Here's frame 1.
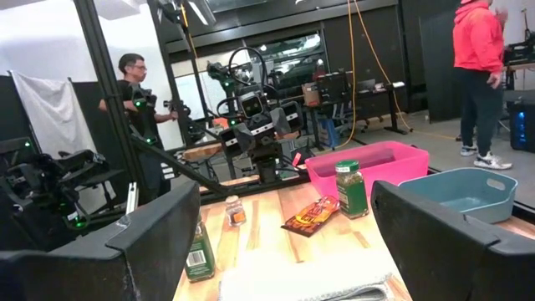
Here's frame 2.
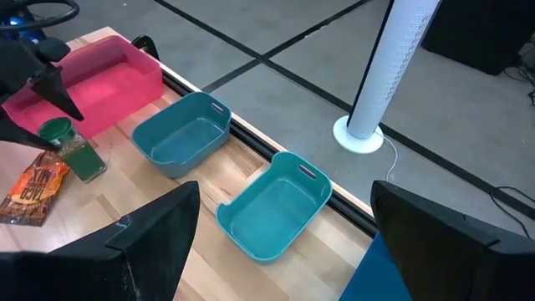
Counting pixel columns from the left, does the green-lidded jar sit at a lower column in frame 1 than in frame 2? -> no
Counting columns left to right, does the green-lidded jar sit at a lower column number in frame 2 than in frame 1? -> yes
